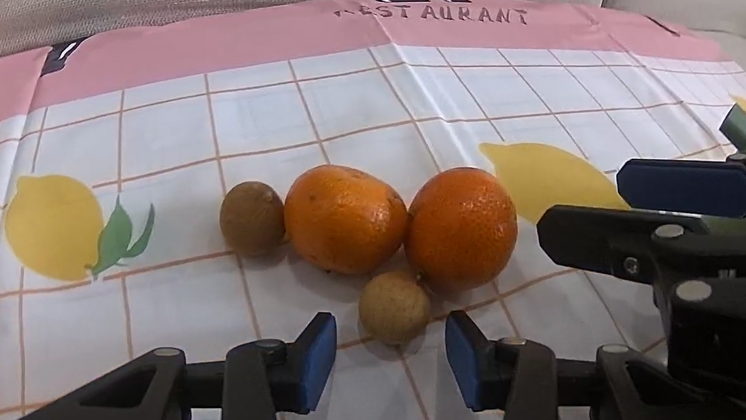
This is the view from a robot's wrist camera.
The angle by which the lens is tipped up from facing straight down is 38°.
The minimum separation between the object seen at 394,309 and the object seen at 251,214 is 3.8 centimeters.
